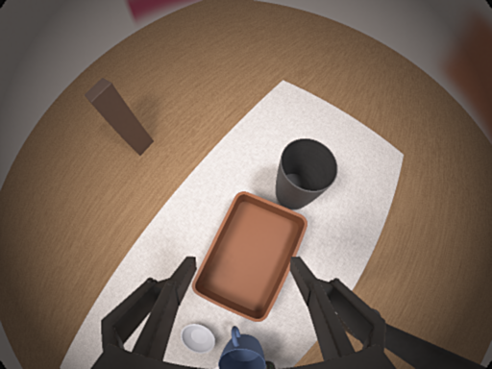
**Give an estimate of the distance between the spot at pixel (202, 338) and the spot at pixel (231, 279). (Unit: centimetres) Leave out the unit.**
17.4

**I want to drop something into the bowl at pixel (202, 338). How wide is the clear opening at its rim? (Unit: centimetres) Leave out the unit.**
7.4

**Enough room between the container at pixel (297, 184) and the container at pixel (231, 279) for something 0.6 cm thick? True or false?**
true

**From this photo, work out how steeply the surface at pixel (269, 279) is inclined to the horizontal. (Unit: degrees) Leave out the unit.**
1

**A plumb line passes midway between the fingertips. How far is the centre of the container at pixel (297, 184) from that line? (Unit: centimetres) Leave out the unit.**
19.3

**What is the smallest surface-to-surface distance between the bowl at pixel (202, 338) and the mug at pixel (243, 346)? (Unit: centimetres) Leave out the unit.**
2.4

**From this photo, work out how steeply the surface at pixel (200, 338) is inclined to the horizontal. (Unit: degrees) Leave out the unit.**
2

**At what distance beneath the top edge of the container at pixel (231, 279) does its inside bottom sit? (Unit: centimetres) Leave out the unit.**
5.5

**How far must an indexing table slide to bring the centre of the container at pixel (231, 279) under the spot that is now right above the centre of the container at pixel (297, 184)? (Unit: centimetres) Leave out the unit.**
18.8

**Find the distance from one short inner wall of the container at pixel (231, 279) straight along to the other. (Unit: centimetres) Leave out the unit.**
22.7

